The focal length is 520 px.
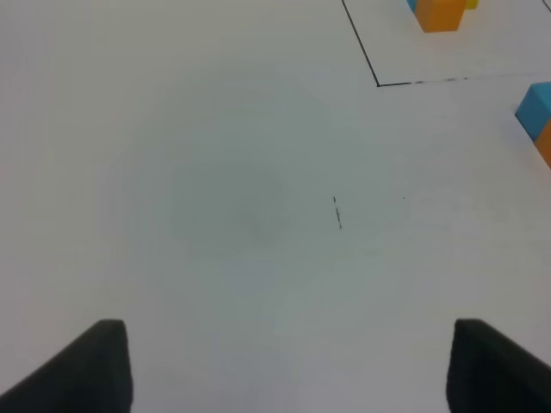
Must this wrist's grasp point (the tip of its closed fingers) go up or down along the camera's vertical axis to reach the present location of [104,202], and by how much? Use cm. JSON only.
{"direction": "up", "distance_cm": 3.6}

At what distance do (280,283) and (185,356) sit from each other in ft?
0.286

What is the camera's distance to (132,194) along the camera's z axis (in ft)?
1.450

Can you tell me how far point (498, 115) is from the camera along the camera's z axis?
1.693 ft

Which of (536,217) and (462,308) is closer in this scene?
(462,308)

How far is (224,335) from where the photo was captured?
0.371m

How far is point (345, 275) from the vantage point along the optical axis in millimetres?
404

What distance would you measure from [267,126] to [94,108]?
16.5cm

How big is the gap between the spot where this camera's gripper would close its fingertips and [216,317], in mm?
264

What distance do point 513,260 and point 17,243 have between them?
0.389 m

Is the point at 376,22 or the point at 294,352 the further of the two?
the point at 376,22

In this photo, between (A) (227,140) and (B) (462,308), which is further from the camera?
(A) (227,140)

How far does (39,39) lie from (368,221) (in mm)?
398

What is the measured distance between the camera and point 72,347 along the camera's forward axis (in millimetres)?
108

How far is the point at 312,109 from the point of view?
512 millimetres

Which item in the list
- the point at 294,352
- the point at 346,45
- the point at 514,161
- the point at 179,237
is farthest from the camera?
the point at 346,45

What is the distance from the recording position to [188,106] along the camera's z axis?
507 mm

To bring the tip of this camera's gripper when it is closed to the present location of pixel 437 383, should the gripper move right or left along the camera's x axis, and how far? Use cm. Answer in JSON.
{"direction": "right", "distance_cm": 10.3}

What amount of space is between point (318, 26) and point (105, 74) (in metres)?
0.238

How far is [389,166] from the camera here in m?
0.472

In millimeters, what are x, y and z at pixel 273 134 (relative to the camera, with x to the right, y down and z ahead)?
(-7, -71, 490)

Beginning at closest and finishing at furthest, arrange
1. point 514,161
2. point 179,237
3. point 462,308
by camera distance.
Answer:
point 462,308
point 179,237
point 514,161

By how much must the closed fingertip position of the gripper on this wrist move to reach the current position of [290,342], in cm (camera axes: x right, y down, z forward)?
(0.4, 6.3, 24.6)

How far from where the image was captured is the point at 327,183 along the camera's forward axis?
1.500ft

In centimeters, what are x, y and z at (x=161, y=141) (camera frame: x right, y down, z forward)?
(-10.9, -6.3, 47.9)

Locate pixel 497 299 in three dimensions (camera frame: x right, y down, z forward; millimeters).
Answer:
(163, 68, 397)

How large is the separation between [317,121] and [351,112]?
37 mm
